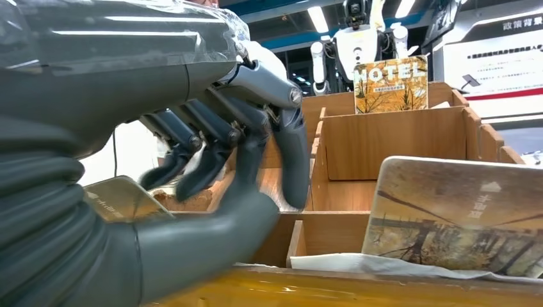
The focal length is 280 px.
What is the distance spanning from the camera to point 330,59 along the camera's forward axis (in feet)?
6.61

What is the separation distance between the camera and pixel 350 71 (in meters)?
1.91

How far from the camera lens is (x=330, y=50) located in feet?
6.53
